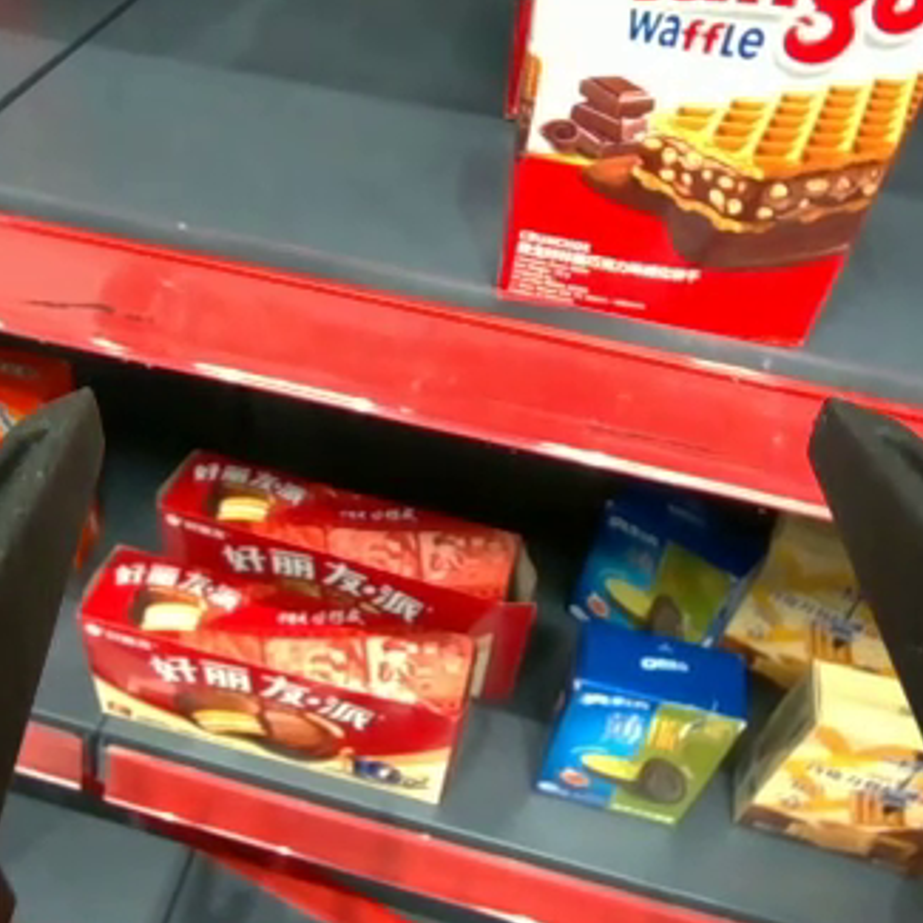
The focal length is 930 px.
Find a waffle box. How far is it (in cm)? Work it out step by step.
Position in the image: (736, 52)
Edge pixels: (536, 99), (900, 142)
Apparent size = √((900 − 536)² + (142 − 99)²) = 367 px
Physical size ≈ 9.8 cm
Depth = focal length × physical size ÷ apparent size = 930 × 9.8 ÷ 367 = 24.8 cm
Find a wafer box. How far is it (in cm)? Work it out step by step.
Position in the image: (421, 566)
Edge pixels: (179, 471), (529, 628)
Apparent size = √((529 − 179)² + (628 − 471)²) = 384 px
Physical size ≈ 25.7 cm
Depth = focal length × physical size ÷ apparent size = 930 × 25.7 ÷ 384 = 62.2 cm
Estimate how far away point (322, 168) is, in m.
0.34
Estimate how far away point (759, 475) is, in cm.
29.9
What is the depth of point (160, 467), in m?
0.76
